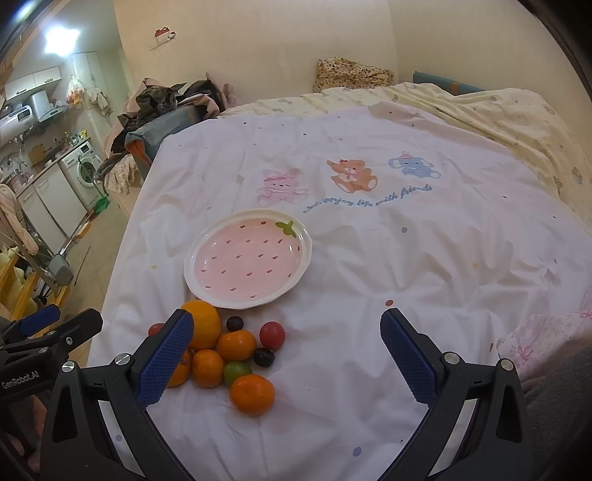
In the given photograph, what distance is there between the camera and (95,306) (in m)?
0.973

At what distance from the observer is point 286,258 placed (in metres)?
0.349

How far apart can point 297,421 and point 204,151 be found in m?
0.735

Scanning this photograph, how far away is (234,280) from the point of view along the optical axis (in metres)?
0.336

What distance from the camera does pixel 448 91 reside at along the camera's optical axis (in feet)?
2.641

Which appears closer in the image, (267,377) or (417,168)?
(267,377)

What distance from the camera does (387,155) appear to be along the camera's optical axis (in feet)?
1.673

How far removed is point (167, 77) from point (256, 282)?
70.04 inches

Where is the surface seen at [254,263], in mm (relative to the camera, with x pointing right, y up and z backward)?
(-51, -27, -355)

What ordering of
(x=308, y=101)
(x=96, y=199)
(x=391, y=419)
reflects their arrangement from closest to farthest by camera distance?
(x=391, y=419) < (x=308, y=101) < (x=96, y=199)

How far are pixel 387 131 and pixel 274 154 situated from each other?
0.384 m

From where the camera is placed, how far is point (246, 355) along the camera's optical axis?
22.6 cm

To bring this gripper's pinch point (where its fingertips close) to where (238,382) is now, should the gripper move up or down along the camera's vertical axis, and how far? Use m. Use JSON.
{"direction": "down", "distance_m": 0.096}

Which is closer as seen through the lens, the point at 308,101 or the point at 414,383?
the point at 414,383

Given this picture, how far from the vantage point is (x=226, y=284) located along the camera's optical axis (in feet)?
1.083

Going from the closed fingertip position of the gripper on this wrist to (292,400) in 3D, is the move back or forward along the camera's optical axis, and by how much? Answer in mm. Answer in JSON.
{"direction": "forward", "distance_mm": 56}

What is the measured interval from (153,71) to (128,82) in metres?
2.229

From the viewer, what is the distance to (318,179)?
1.550 ft

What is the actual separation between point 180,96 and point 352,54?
1.260 meters

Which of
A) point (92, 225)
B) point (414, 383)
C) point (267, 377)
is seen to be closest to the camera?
point (414, 383)

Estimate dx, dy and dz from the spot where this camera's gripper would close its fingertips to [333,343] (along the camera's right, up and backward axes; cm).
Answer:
(4.8, -6.5, -9.2)

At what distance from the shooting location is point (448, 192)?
364 mm

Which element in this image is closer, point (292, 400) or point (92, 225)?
point (292, 400)

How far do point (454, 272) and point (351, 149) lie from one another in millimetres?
427

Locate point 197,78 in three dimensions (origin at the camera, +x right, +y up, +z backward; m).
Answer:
(-0.657, 1.222, -1.236)

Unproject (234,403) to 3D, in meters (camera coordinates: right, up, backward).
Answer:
(-0.051, -0.151, -0.178)

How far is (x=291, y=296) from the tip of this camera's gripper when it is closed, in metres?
0.168
